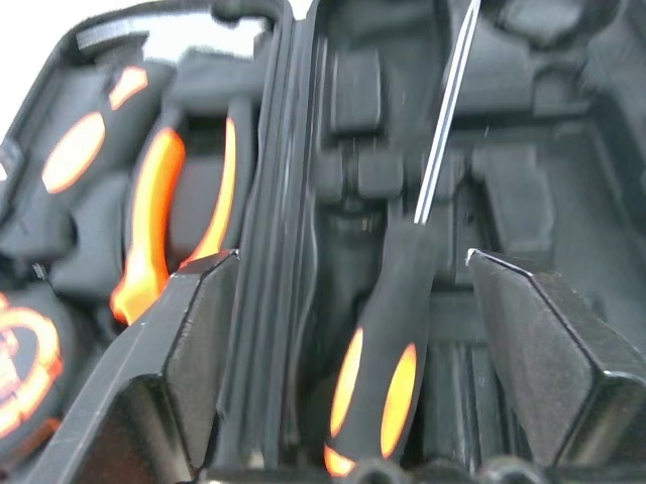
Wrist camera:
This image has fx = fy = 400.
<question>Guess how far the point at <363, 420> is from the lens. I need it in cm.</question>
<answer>11.4</answer>
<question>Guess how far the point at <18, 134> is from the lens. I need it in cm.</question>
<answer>19.3</answer>
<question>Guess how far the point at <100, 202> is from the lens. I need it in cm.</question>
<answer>16.6</answer>
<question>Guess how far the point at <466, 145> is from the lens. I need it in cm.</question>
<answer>16.3</answer>
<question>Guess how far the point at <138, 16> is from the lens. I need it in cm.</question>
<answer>21.9</answer>
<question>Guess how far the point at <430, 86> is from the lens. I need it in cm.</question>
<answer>17.3</answer>
